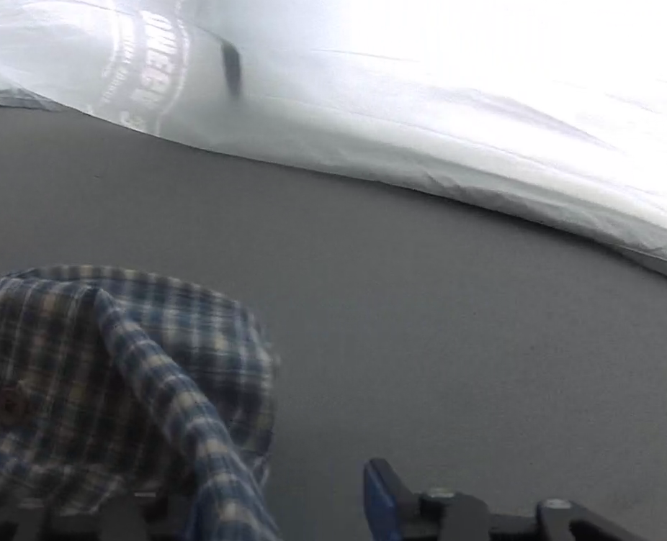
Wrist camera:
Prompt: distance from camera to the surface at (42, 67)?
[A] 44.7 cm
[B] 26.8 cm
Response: A

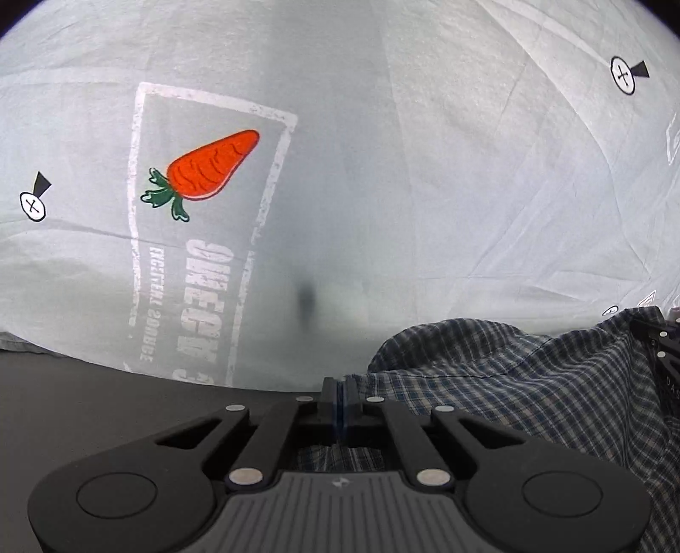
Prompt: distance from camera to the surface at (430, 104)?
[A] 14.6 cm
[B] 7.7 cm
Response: A

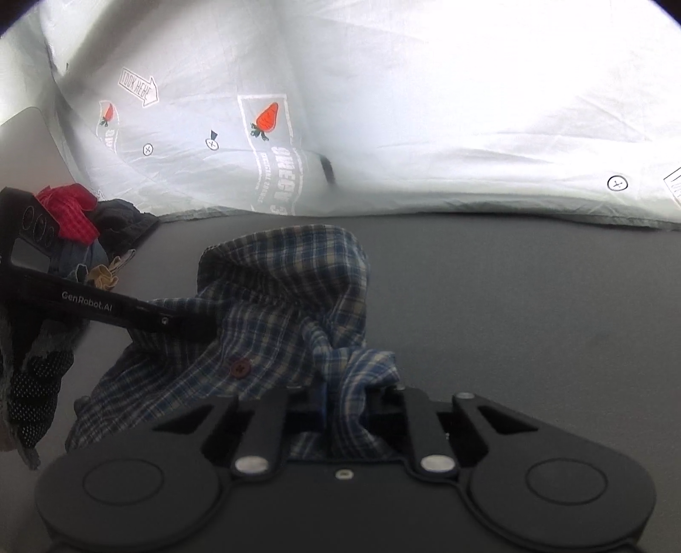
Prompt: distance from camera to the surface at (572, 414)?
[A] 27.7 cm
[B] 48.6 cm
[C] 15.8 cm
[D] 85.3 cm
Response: C

